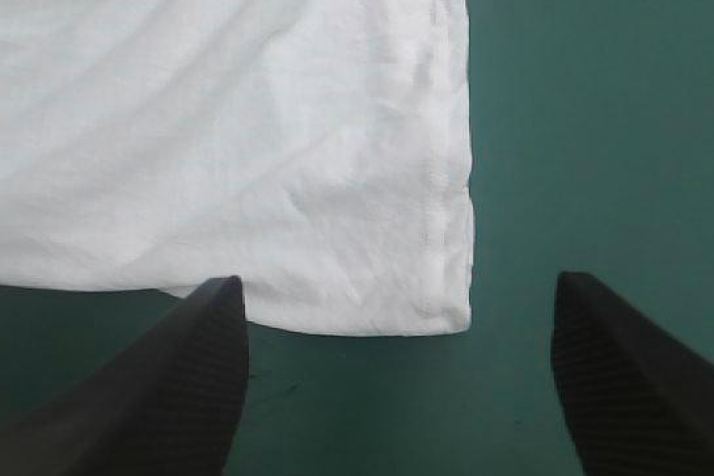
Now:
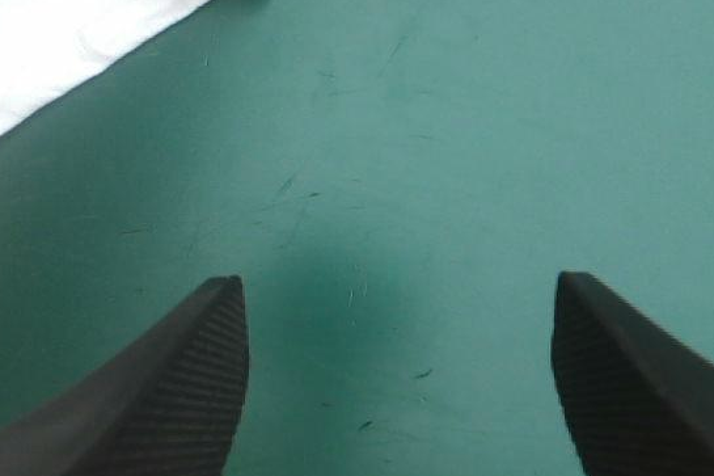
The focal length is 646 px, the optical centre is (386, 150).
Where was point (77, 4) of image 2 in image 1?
out of view
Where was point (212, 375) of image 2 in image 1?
on the gripper
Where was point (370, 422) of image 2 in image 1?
[296, 386]
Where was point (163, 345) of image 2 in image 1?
on the gripper
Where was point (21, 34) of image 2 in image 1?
out of view
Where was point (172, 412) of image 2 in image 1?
on the gripper
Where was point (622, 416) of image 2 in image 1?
on the gripper
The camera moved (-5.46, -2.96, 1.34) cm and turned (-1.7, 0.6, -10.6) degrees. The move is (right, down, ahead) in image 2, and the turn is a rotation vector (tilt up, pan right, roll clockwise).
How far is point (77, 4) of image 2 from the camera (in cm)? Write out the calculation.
Same point in image 1: out of view, so can't triangulate
Depth by eye ≈ 28.2 cm
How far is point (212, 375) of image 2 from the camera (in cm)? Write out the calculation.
Same point in image 1: it moves with the camera, so can't triangulate
Depth by eye ≈ 10.2 cm
